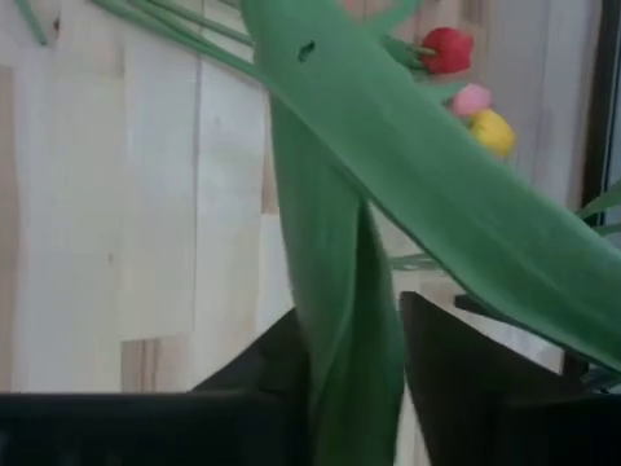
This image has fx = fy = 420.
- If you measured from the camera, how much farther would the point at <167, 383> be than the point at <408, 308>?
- 6.9 in
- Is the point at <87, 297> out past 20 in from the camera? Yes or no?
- no
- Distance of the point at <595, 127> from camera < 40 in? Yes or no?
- yes
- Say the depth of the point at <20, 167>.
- 8.8 in
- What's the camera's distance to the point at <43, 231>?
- 9.1 in
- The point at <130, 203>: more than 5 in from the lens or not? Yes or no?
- yes
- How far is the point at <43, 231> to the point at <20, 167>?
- 1.4 in
